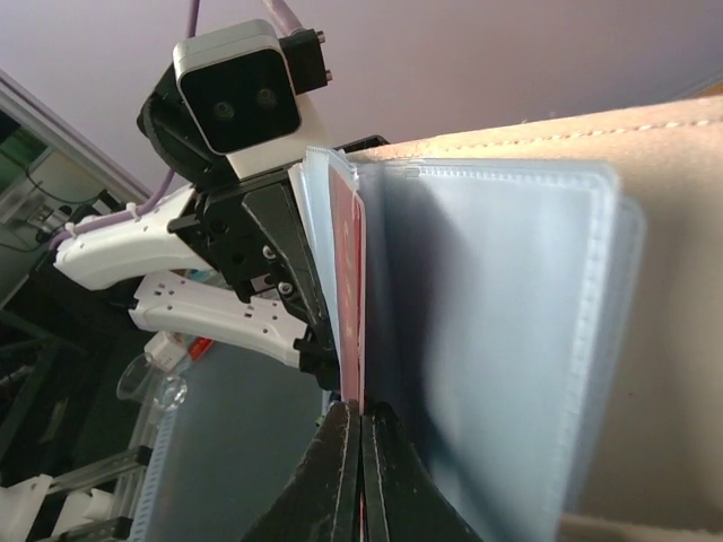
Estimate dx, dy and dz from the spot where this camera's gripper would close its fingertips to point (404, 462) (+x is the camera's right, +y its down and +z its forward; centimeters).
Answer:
(0.6, -0.5, -3.1)

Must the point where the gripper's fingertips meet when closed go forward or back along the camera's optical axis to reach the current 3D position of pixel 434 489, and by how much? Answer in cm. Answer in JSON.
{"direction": "back", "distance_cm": 3.7}

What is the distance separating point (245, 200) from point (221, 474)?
58.8cm

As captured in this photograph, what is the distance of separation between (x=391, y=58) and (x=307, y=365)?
1.359 ft

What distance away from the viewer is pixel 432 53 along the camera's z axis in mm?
591

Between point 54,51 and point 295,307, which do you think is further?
point 54,51

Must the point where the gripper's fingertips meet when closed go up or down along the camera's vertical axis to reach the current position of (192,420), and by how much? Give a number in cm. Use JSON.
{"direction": "down", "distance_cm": 23.4}

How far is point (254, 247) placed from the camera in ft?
0.734

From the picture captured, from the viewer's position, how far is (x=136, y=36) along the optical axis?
56.7cm

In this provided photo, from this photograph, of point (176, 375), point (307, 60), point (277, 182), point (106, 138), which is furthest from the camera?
point (176, 375)

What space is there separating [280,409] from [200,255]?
0.375m

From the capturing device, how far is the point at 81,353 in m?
3.375

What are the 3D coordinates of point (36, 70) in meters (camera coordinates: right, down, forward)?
(-0.434, -0.266, 0.593)

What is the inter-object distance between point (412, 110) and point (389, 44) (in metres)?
0.099

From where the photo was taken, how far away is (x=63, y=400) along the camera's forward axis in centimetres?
314.0

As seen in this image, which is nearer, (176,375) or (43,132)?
(43,132)

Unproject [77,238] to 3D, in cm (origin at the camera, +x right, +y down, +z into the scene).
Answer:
(-26.2, -2.7, 41.1)

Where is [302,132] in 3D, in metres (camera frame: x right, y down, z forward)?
(-0.026, -0.063, 0.208)

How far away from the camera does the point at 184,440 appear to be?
2.470ft

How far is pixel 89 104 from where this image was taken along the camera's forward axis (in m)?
0.627

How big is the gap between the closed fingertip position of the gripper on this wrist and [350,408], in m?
0.013

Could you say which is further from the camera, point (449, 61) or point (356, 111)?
point (356, 111)

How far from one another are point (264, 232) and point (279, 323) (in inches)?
12.36

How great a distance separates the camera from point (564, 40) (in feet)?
1.920

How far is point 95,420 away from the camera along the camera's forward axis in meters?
2.695

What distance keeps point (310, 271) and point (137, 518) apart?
2.447 feet

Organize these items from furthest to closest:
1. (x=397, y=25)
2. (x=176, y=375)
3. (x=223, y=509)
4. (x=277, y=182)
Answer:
(x=176, y=375)
(x=223, y=509)
(x=397, y=25)
(x=277, y=182)
